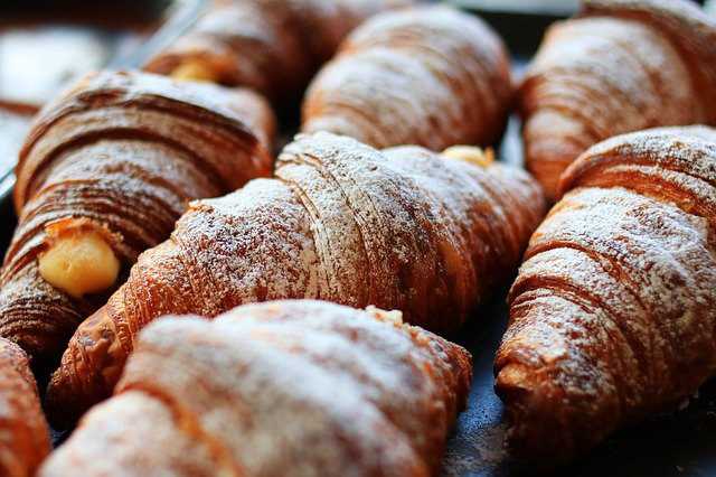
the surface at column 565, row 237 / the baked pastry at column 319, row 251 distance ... 69 millimetres
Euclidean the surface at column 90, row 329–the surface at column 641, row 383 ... 147 millimetres
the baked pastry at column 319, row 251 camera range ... 323 millimetres
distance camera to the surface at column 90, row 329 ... 318 millimetres
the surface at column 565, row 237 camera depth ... 330 millimetres
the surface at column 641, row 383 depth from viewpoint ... 307 millimetres
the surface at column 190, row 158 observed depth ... 369 millimetres
